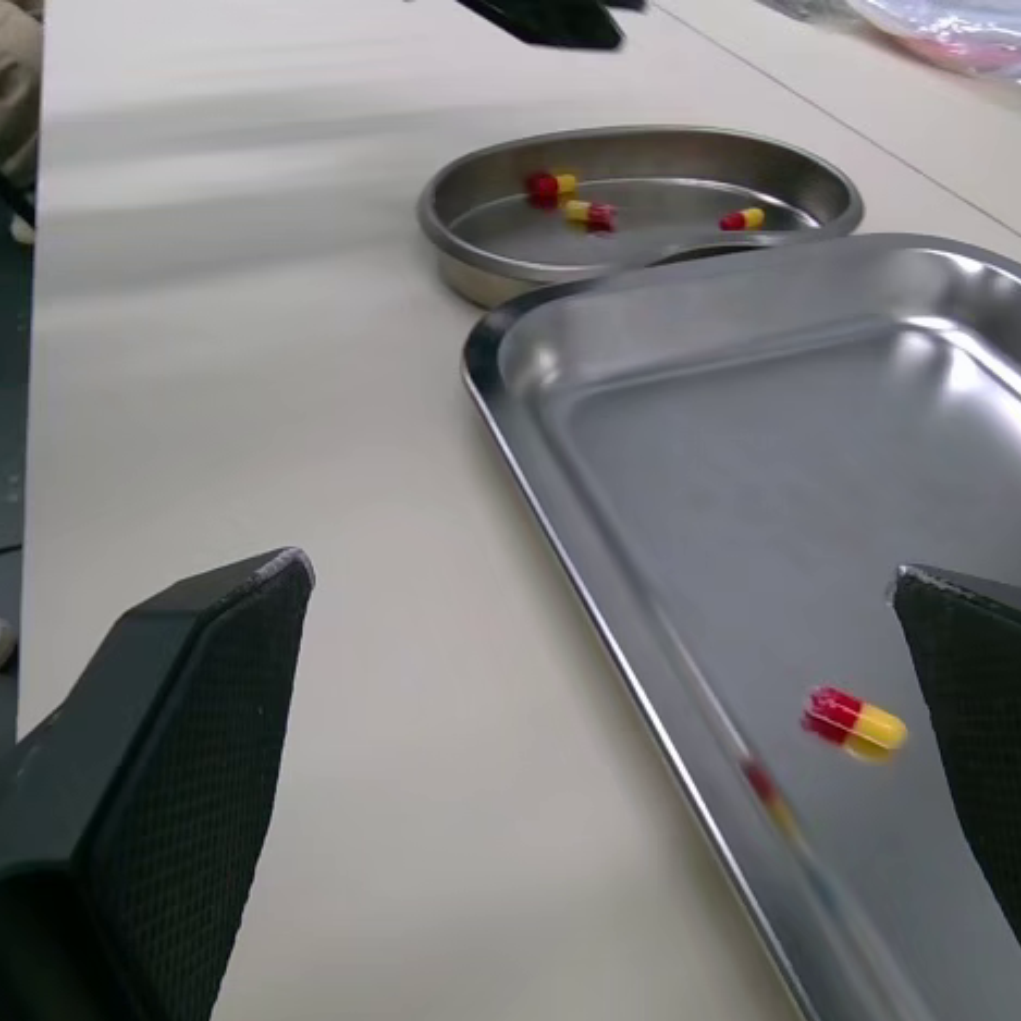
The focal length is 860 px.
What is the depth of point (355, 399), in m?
0.271
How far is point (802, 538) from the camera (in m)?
0.231
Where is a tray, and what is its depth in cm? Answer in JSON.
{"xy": [673, 179], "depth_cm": 38.4}
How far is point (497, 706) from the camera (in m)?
0.190
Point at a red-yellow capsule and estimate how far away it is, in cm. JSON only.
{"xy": [837, 717], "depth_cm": 18.8}
